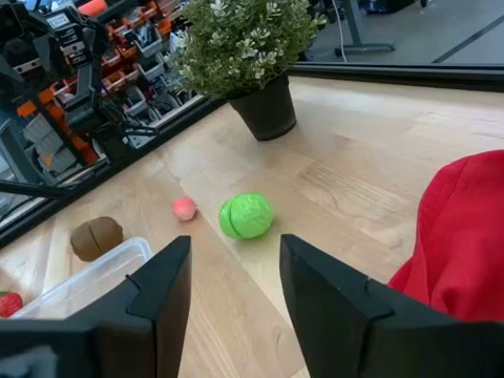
From the camera's perspective, is 'to the left of the brown oval toy fruit near (97, 236)' a wrong description of where the green ball is?
1) no 2) yes
Answer: 2
Suppose a coordinate system puts the bushy potted plant at a lower x than the brown oval toy fruit near (97, 236). Toward which image side, left or right, does x increase?
1) left 2) right
Answer: 1
If the photo were read like a map with north at the top, which of the brown oval toy fruit near (97, 236) or the bushy potted plant would be further north?
1) the brown oval toy fruit 2) the bushy potted plant
Answer: 2
